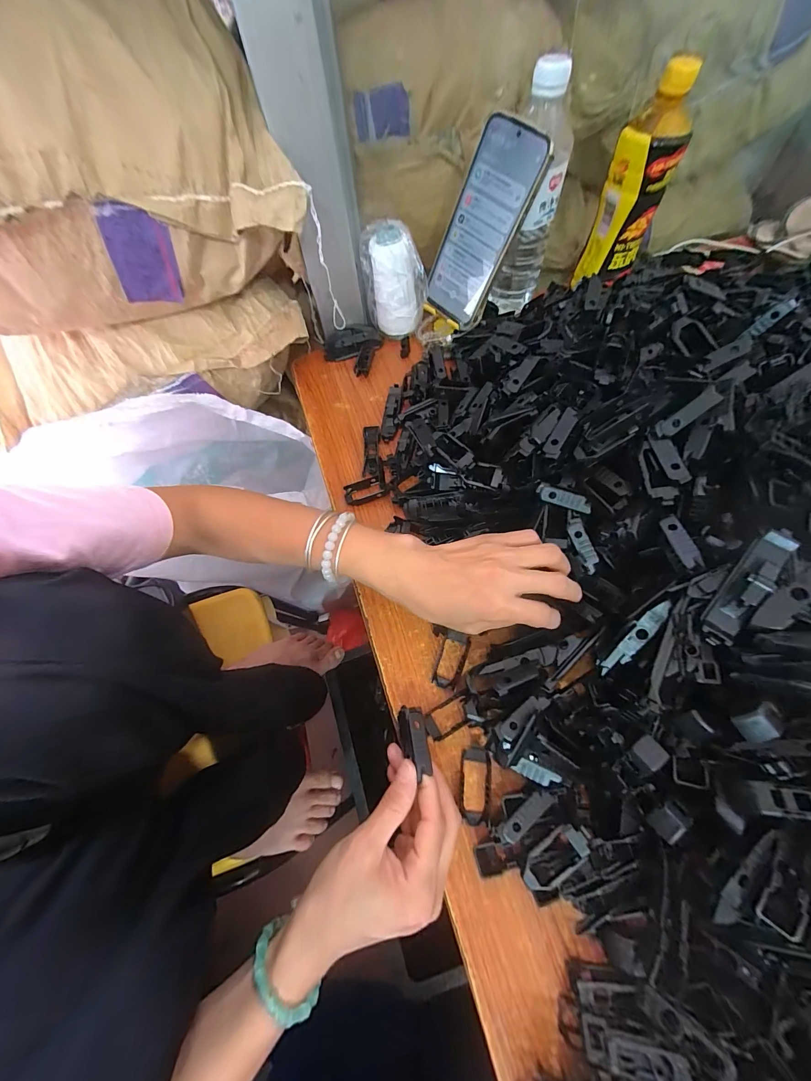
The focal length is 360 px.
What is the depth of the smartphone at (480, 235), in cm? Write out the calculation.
Opposite edges: (525, 122), (451, 322)
Actual size across the line of sight ≈ 23.4 cm
Apparent size = √((525 − 451)² + (322 − 122)²) = 213 px
Depth = focal length × actual size / apparent size = 360 × 23.4 / 213 = 39.5 cm
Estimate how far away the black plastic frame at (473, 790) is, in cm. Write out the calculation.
Opposite edges: (476, 746), (473, 825)
Actual size across the line of sight ≈ 5.8 cm
Apparent size = √((476 − 473)² + (825 − 746)²) = 79 px
Depth = focal length × actual size / apparent size = 360 × 5.8 / 79 = 26.4 cm
